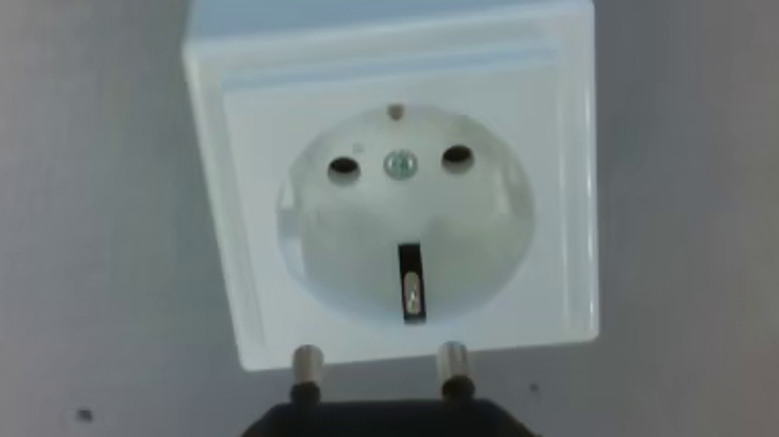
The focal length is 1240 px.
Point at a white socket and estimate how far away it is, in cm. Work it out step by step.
Position in the image: (390, 68)
Opposite edges: (203, 157), (592, 118)
Apparent span = √((592 - 203)² + (157 - 118)²) = 391 px
Actual span ≈ 5.9 cm
Depth = focal length × actual span / apparent span = 1240 × 5.9 / 391 = 18.7 cm
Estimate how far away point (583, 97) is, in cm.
18.3
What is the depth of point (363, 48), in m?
0.18
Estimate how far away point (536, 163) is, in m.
0.19
